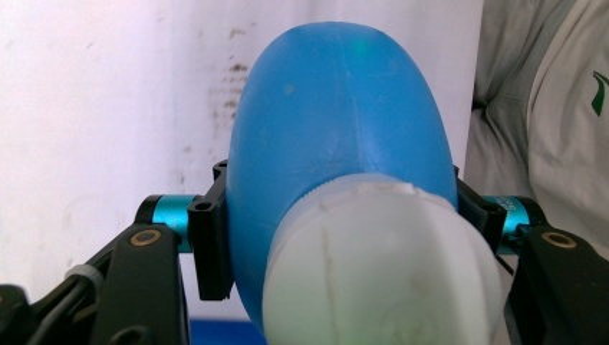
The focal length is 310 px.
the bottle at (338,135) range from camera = 7 cm
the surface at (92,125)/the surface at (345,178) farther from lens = The surface at (92,125)
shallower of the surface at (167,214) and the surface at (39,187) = The surface at (167,214)
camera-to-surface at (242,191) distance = 8 cm
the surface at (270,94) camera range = 8 cm
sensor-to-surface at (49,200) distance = 31 cm
